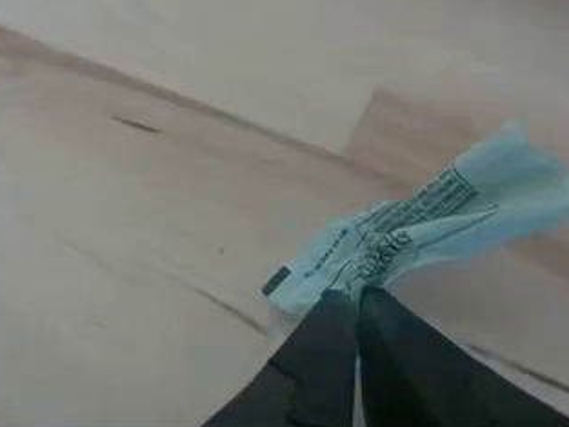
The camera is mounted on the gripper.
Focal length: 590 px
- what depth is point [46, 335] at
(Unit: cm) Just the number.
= 12.5
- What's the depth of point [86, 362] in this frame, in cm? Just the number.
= 12.2
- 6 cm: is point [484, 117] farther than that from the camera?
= Yes.
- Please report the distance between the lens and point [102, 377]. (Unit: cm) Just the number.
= 12.0
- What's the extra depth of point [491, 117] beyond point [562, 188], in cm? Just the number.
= 3.4
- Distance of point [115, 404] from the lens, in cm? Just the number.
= 11.7
